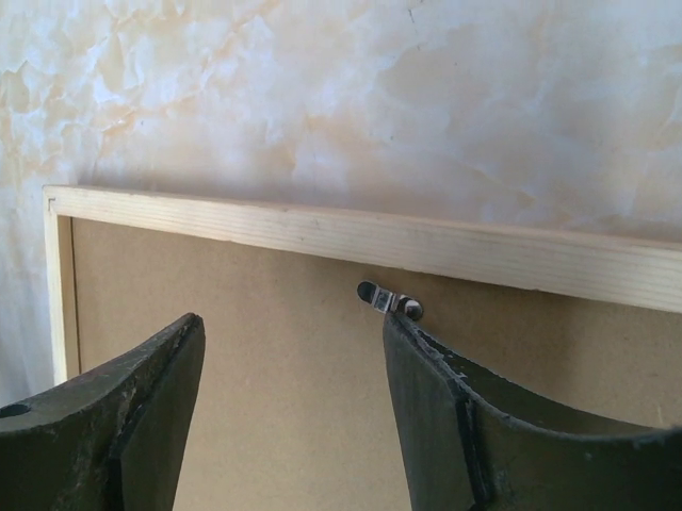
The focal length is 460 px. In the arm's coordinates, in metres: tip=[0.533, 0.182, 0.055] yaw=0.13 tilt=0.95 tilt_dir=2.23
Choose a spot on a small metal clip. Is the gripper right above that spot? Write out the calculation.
Small metal clip: at (389, 302)
Spot straight below the gripper: (338, 307)
Offset right in the image: about 0.023 m
Offset up in the image: about 0.006 m
Image right, in the arm's axes = (cos(yaw), sin(yaw)) = (cos(0.13), sin(0.13)) = (0.992, 0.130)
Image up, in the arm's axes = (-sin(yaw), cos(yaw)) = (-0.130, 0.992)
Move = offset right * image right + offset up * image up = 0.023 * (0.992, 0.130) + 0.006 * (-0.130, 0.992) = (0.022, 0.009) m
Target = tip + move = (0.533, 0.182) + (0.022, 0.009) = (0.555, 0.191) m
Distance to move = sqrt(0.022^2 + 0.009^2) = 0.024 m
Lined up (within 0.02 m)? 0.024 >= 0.02, so no
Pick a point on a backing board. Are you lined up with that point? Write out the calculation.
Backing board: at (291, 446)
Spot straight below the gripper: (338, 307)
Offset right in the image: about -0.026 m
Offset up in the image: about -0.064 m
Image right, in the arm's axes = (cos(yaw), sin(yaw)) = (cos(0.13), sin(0.13)) = (0.992, 0.130)
Image up, in the arm's axes = (-sin(yaw), cos(yaw)) = (-0.130, 0.992)
Move = offset right * image right + offset up * image up = -0.026 * (0.992, 0.130) + (-0.064) * (-0.130, 0.992) = (-0.017, -0.067) m
Target = tip + move = (0.533, 0.182) + (-0.017, -0.067) = (0.516, 0.115) m
Distance to move = sqrt((-0.017)^2 + (-0.067)^2) = 0.069 m
Lined up (within 0.02 m)? 0.069 >= 0.02, so no
